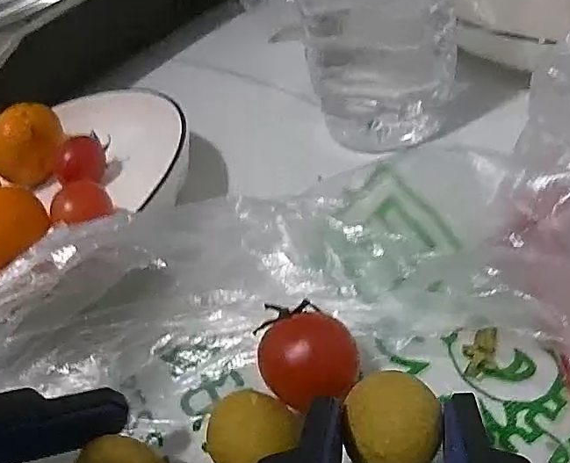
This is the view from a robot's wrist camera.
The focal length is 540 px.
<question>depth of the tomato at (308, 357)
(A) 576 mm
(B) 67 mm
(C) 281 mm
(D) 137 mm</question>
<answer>D</answer>
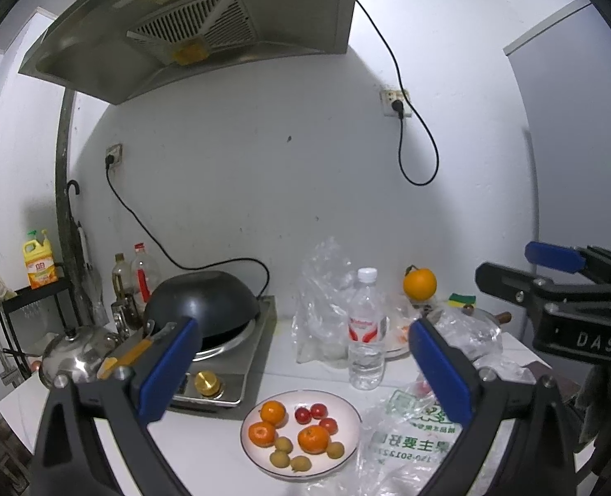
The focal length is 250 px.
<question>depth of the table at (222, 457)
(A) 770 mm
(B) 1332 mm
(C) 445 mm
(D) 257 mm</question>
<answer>D</answer>
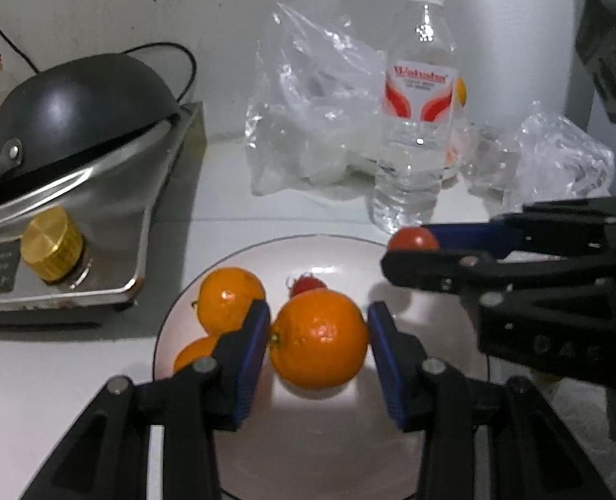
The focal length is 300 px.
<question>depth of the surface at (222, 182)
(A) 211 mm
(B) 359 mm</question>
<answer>B</answer>
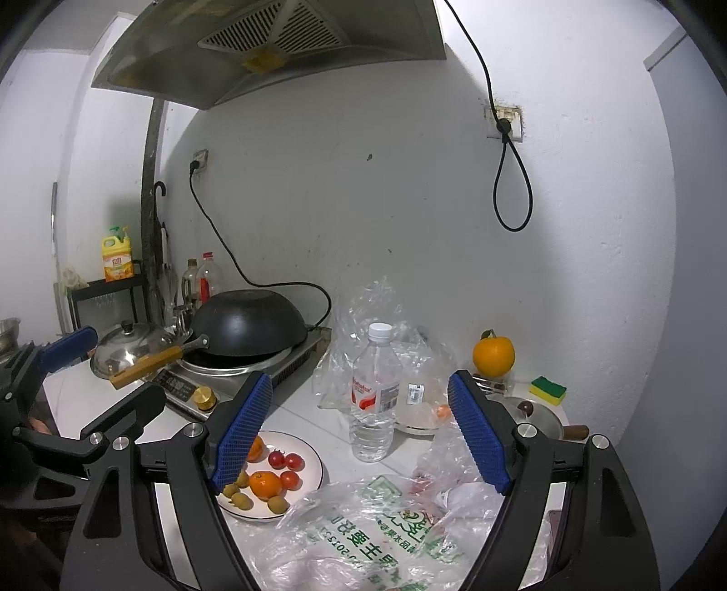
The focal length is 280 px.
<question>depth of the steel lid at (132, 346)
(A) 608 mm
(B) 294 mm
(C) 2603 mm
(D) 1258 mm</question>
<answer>A</answer>
